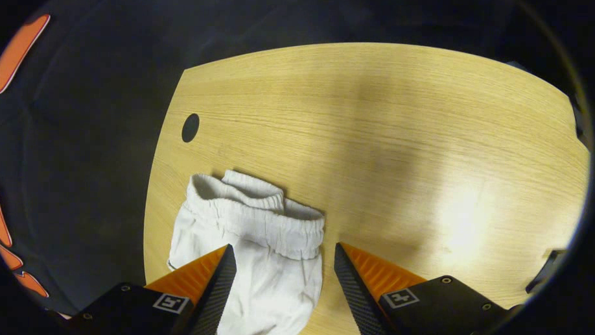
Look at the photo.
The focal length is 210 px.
depth at the spot at [171, 32] (cm): 30.5
measured depth of the spot at [125, 76] (cm): 26.0
the spot at [160, 156] to the spot at [454, 121] depth separation (cm): 23.7
the spot at [225, 90]-the spot at [230, 194] closer to camera: spot at [230, 194]
depth at the spot at [245, 39] (cm): 41.4
3D dist the spot at [230, 194] to the spot at [454, 121] (cm): 23.5
the spot at [160, 156]–the spot at [171, 32] distance (cm): 32.6
